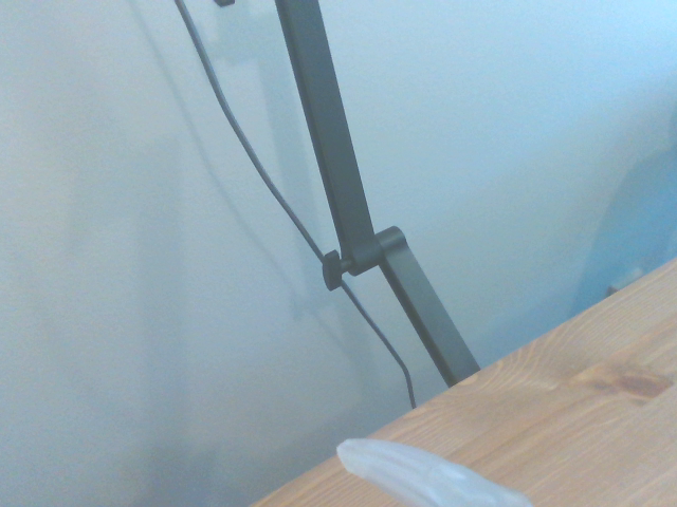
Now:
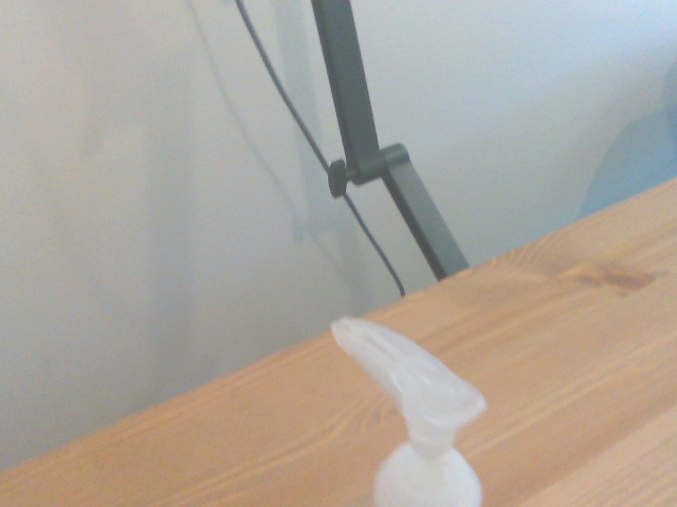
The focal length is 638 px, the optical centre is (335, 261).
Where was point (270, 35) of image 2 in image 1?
[257, 120]
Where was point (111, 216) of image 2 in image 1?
[100, 312]
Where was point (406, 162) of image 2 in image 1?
[403, 247]
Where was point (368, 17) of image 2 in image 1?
[358, 94]
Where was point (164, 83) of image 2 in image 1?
[150, 177]
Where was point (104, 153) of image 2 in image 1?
[90, 251]
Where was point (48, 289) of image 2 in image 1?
[36, 391]
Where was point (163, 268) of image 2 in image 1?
[157, 359]
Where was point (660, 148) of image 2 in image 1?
[665, 193]
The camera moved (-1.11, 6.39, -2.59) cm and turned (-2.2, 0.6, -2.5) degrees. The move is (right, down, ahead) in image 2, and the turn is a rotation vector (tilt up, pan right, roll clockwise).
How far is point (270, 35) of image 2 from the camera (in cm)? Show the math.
In image 1: (257, 120)
Lens distortion: small
With the camera's turn undone = (257, 120) rotated by (2.2, -0.6, 2.5) degrees = (256, 90)
Shift in y = 90 - 35 = 55 px
Pixels from centre = 90 - 261 = -171 px
Depth = (focal length * move down - pixels from centre * move ahead) / shift = (638 * 6.39 - (-171) * (-2.59)) / 55 = (4076.82 - 442.89) / 55 = 3633.93 / 55 = 66.1 cm
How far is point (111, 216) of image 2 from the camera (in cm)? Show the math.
In image 1: (100, 312)
Lens distortion: small
With the camera's turn undone = (100, 312) rotated by (2.2, -0.6, 2.5) degrees = (91, 277)
Shift in y = 277 - 216 = 61 px
Pixels from centre = 277 - 261 = 16 px
Depth = (focal length * move down - pixels from centre * move ahead) / shift = (638 * 6.39 - 16 * (-2.59)) / 61 = (4076.82 - (-41.44)) / 61 = 4118.26 / 61 = 67.5 cm
